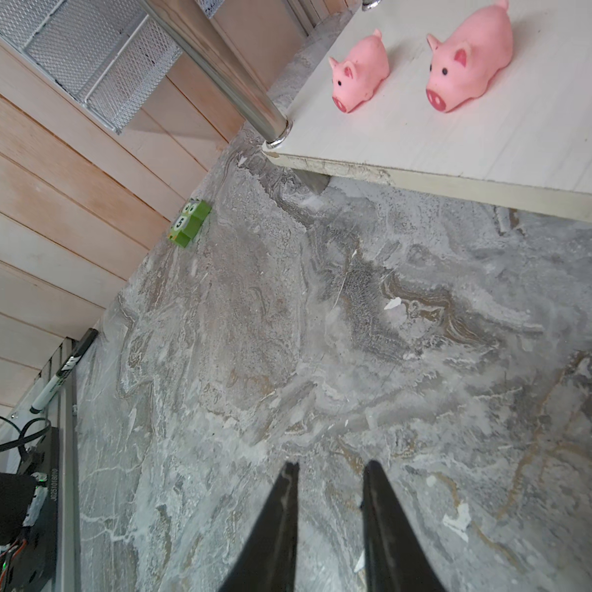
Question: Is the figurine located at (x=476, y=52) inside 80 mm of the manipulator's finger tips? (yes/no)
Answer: No.

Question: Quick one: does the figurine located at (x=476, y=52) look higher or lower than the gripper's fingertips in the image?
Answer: Higher.

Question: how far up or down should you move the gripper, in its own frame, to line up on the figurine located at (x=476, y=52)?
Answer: Up: 113 mm.

